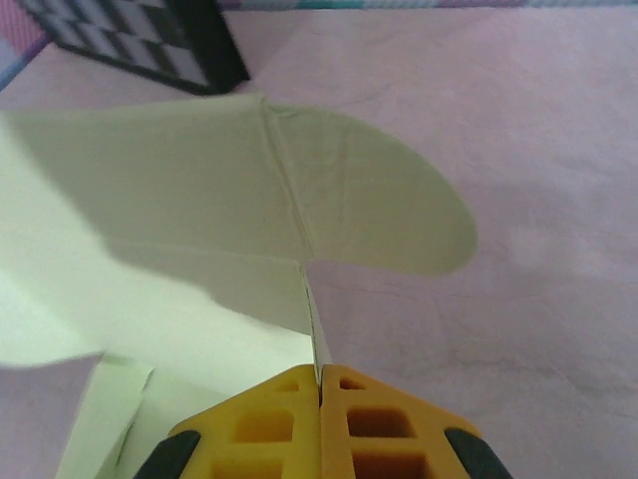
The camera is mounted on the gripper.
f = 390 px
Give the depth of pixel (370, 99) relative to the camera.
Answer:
35.7 centimetres
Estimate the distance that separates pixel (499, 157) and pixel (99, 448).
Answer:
34.2 centimetres
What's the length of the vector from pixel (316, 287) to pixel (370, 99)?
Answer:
18.8 centimetres
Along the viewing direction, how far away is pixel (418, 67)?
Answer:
36.3 centimetres
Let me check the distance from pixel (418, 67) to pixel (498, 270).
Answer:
21.4 centimetres
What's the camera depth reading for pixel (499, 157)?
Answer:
29.3 centimetres
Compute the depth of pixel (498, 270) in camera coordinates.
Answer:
25.0 centimetres
